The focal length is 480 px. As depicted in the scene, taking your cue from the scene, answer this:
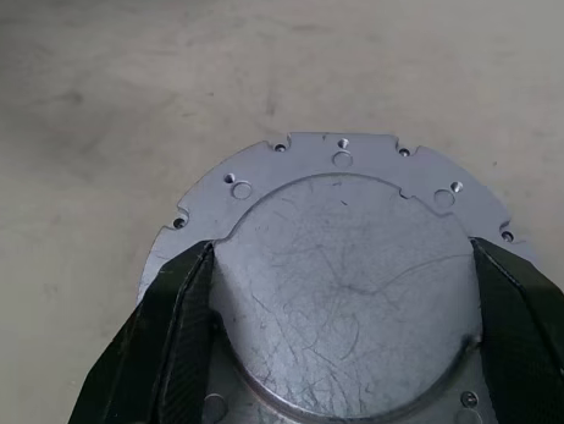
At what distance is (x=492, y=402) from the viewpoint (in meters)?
0.086

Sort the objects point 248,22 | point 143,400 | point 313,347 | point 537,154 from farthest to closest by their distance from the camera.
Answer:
point 248,22 > point 537,154 > point 313,347 > point 143,400

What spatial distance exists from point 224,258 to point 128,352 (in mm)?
33

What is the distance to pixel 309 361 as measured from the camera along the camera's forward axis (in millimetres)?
90

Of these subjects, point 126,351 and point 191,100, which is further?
point 191,100

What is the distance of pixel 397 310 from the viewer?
0.308ft

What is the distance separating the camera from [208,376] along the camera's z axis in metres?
0.092

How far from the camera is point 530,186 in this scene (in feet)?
0.503

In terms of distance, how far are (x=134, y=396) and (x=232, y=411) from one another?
0.028m

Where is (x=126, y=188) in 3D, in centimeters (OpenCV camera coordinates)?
(-5.2, -0.8, 16.1)

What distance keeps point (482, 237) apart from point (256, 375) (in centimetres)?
5.6

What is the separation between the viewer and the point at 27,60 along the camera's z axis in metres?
0.191

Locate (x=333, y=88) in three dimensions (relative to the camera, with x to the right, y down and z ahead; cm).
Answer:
(1.9, -4.6, 17.7)

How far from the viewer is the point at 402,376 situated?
0.088m

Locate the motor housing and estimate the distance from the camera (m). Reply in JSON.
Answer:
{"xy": [341, 295], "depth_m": 0.096}

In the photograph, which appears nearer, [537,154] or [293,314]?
[293,314]

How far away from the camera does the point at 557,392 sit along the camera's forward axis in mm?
69

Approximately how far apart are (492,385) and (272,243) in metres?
0.049
